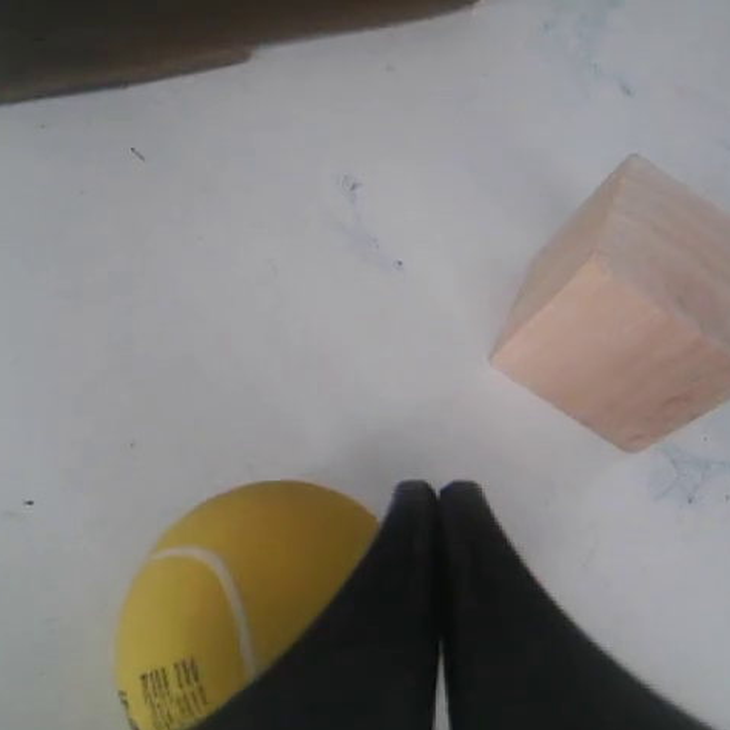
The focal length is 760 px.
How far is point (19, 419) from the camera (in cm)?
18.6
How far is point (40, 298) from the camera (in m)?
0.205
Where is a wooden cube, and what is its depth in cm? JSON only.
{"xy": [638, 327], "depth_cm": 21.6}
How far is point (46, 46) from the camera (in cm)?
22.7
